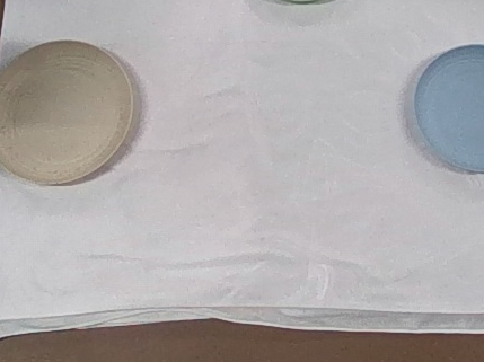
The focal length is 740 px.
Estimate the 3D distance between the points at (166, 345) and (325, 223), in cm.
27.3
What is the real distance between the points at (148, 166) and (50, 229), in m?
0.162
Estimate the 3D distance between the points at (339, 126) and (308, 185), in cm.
9.9
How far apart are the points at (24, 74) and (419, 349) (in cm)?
70.6
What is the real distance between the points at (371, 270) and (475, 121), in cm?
26.9
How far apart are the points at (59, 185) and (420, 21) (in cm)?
59.7
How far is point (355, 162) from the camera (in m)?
1.088
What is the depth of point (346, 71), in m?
1.140
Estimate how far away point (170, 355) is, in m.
1.006
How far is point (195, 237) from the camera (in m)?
1.049
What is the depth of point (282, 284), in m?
1.016
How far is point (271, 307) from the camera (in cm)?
101.1
